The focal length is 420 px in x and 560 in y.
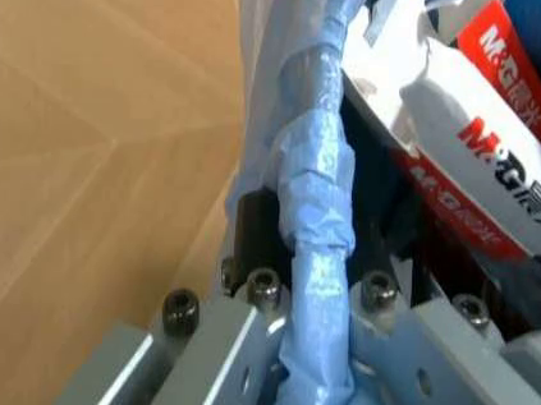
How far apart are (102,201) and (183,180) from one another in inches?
3.85

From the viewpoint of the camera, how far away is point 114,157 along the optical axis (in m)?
0.519

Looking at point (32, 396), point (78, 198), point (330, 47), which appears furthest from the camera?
point (78, 198)

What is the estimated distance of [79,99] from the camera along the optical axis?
1.786 ft

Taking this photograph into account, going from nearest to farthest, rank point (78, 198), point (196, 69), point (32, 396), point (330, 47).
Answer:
point (330, 47)
point (32, 396)
point (78, 198)
point (196, 69)

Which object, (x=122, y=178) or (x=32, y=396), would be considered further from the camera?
(x=122, y=178)

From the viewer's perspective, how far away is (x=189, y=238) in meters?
0.495

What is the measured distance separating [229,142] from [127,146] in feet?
0.436

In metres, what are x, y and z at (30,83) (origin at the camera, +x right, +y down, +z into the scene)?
(-0.321, -0.119, 0.540)

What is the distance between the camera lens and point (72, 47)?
0.575m

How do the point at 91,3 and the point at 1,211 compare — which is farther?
the point at 91,3

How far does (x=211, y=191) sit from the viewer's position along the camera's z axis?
0.525 meters

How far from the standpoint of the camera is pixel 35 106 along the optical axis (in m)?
0.528

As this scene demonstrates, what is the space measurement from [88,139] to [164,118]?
98 mm

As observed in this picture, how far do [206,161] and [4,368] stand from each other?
0.910 ft

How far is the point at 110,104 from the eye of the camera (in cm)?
54.9

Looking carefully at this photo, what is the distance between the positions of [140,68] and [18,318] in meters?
0.290

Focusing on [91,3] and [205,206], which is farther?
[91,3]

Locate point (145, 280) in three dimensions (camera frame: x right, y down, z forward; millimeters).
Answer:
(-142, 66, 466)

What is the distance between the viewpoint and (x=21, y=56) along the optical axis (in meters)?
0.555

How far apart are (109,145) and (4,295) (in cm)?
17.5

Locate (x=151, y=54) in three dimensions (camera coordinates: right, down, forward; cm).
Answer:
(-17.4, -16.3, 59.6)

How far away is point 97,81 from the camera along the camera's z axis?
1.838ft
